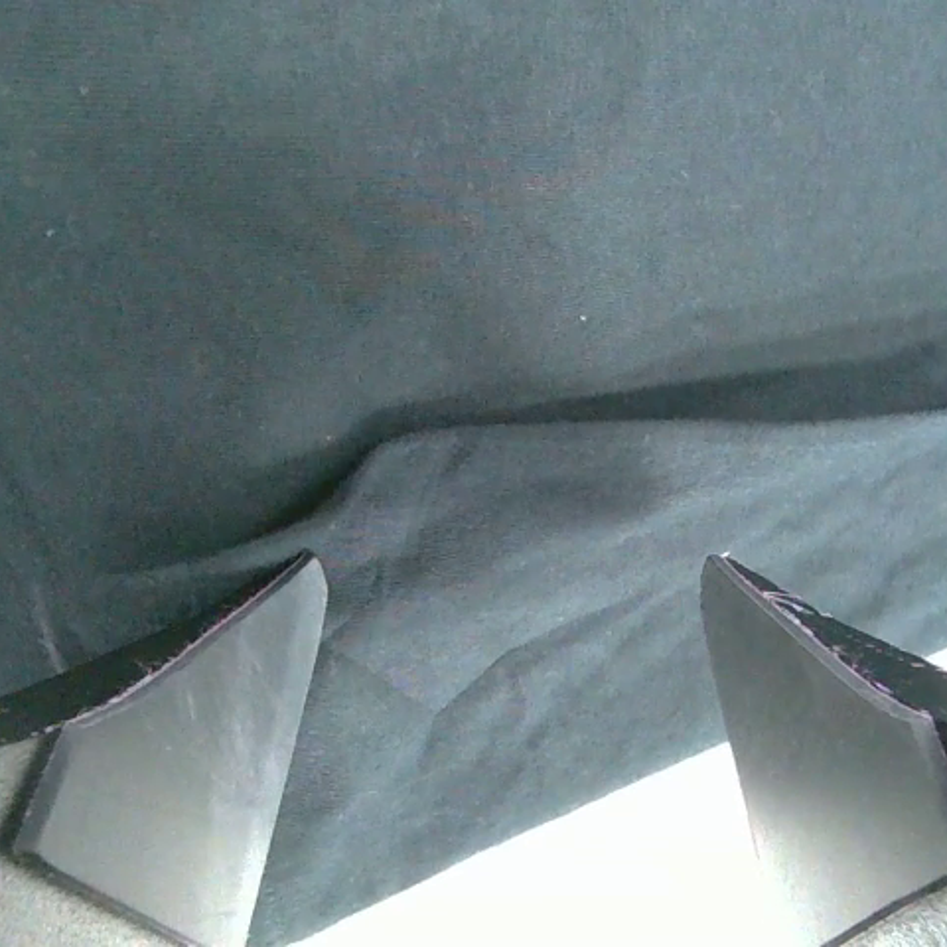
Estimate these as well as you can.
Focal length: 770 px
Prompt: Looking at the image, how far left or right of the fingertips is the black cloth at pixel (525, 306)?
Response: Close to 0.7 centimeters to the right.

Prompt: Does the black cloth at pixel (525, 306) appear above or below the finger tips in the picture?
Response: In the picture, the black cloth at pixel (525, 306) is above the finger tips.

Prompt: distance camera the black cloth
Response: Around 13.6 centimeters.

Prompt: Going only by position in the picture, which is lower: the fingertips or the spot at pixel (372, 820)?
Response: The spot at pixel (372, 820) is lower in the picture.

